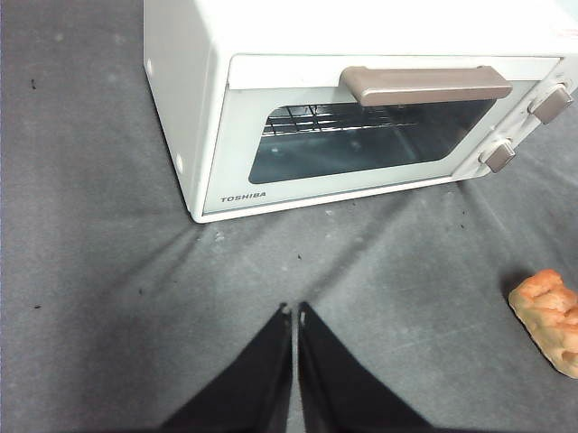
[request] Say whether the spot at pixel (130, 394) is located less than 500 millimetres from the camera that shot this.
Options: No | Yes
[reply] Yes
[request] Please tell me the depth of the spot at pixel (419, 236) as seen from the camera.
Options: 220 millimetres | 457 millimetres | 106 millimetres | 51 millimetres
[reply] 457 millimetres
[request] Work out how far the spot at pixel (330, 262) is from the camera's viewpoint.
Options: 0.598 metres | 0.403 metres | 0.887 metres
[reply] 0.403 metres
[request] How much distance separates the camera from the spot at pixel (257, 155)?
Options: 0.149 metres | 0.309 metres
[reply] 0.309 metres
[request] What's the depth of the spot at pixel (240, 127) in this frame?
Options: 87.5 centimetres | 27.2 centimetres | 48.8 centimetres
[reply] 27.2 centimetres
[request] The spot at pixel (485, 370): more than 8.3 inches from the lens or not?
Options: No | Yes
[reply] Yes
